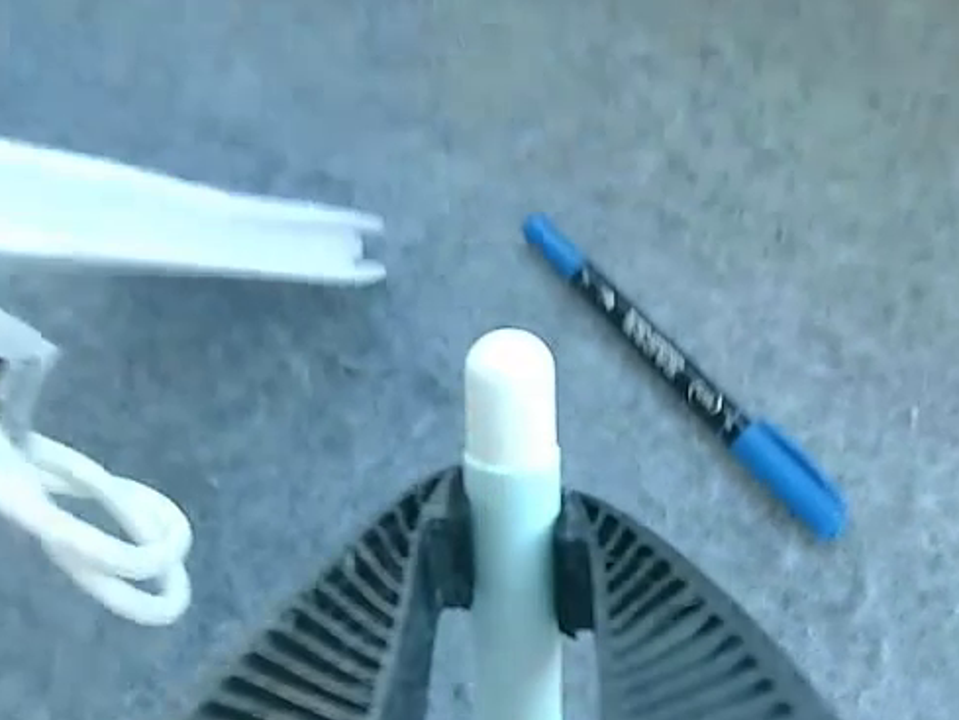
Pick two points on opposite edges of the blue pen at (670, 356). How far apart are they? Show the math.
Actual size ≈ 14.2 cm
Opposite edges: (530, 216), (842, 528)
Size in pixels = √((842 - 530)² + (528 - 216)²) = 441 px
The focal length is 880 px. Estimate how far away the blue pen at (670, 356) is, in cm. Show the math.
Distance = focal length × actual size / size in pixels = 880 × 14.2 / 441 = 28.3 cm
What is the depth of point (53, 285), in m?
0.305
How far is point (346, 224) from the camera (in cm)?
29.9
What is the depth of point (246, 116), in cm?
32.4
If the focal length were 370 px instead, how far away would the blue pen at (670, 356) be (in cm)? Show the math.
Distance = focal length × actual size / size in pixels = 370 × 14.2 / 441 = 11.9 cm
